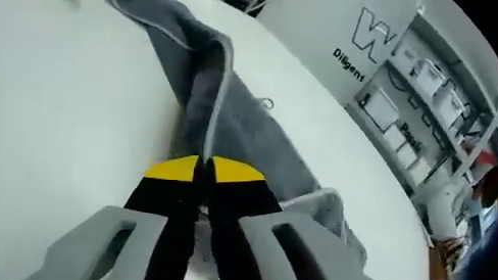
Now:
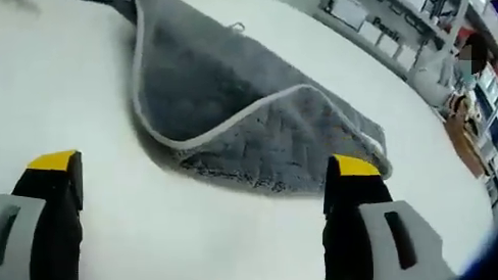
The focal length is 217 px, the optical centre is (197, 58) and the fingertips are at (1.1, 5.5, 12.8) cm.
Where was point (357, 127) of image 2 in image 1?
[345, 238]
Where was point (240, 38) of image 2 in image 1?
[265, 117]
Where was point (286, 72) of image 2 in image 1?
[296, 167]
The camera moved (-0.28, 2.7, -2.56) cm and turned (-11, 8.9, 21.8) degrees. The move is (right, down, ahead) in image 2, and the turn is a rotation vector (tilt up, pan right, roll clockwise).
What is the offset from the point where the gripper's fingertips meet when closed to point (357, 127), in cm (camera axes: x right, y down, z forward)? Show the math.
Match in image 1: (345, 238)
Lens distortion: too large to triangulate
Depth by eye ≈ 24.9 cm
Right of the camera ≈ 24.3 cm
Down from the camera ≈ 10.4 cm
Offset = (right, down, depth) - fingertips = (24.3, 10.4, 24.9) - (1.1, 5.5, 12.8) = (23.2, 4.9, 12.1) cm
Between the fingers? no
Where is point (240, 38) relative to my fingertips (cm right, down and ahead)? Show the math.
Match in image 1: (265, 117)
Lens distortion: too large to triangulate
Depth by eye ≈ 37.3 cm
Right of the camera ≈ 7.6 cm
Down from the camera ≈ -3.5 cm
Offset = (right, down, depth) - fingertips = (7.6, -3.5, 37.3) - (1.1, 5.5, 12.8) = (6.5, -9.0, 24.5) cm
Between the fingers? no
